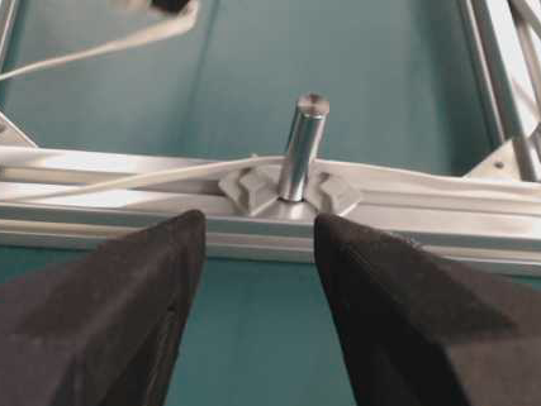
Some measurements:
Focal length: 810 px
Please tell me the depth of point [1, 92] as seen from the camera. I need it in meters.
0.371 m

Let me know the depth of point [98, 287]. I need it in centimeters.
9.2 cm

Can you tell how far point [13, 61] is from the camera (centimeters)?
38.4 cm

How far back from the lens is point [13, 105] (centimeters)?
36.8 cm

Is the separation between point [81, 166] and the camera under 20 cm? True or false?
false

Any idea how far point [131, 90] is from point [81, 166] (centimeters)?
7.7 cm

